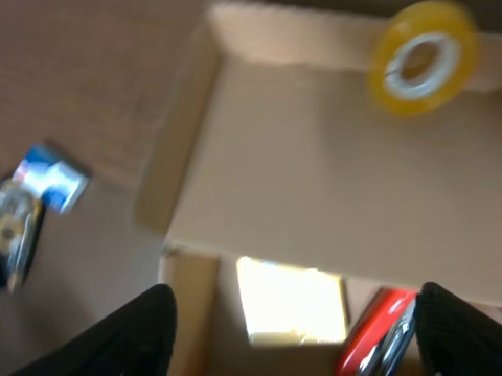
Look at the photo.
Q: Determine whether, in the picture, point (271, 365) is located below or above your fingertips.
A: below
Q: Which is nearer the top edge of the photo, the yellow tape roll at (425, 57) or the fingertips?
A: the yellow tape roll at (425, 57)
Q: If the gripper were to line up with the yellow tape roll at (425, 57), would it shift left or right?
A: right
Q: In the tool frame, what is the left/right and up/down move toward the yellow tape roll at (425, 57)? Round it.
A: right 7 cm / up 6 cm
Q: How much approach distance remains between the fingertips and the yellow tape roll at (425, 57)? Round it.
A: 12 cm
